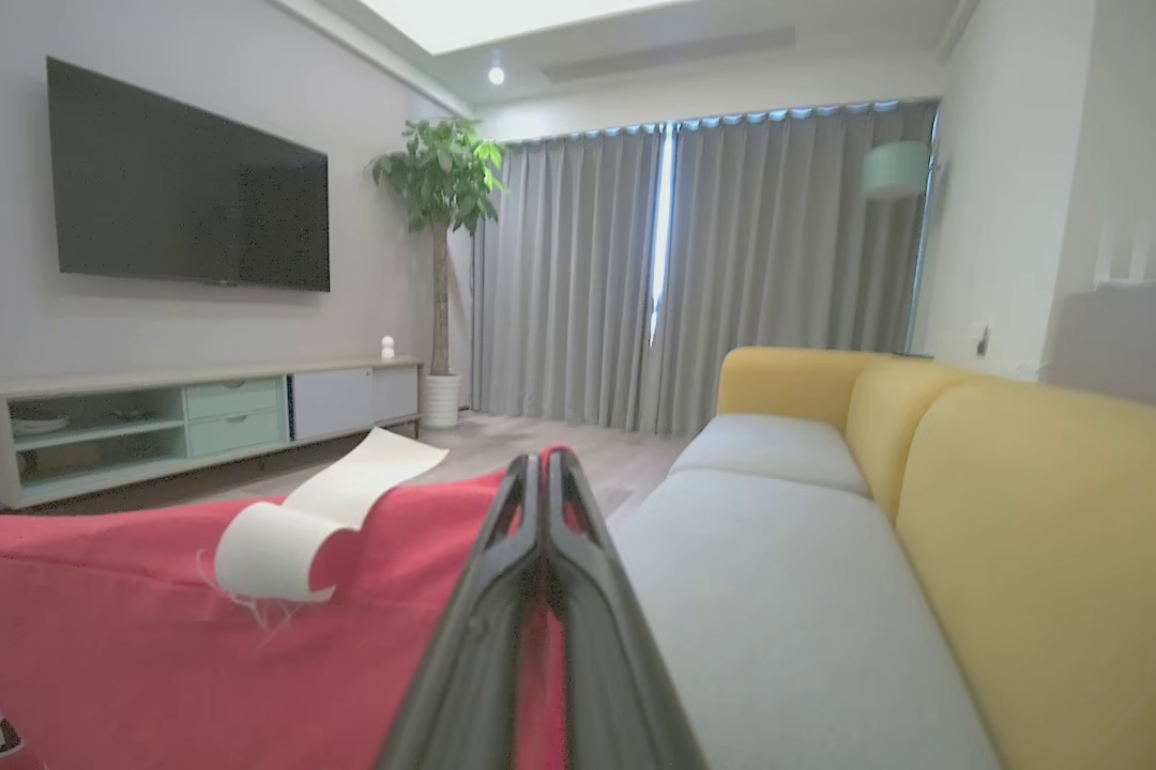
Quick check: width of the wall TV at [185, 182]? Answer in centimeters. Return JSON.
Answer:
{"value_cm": 71.4}
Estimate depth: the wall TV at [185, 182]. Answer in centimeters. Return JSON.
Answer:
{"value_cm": 207.7}
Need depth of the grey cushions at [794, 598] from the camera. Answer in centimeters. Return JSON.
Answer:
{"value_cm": 77.5}
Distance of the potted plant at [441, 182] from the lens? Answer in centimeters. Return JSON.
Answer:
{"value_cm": 315.2}
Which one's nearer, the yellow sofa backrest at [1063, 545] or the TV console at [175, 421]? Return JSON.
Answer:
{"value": "yellow sofa backrest"}
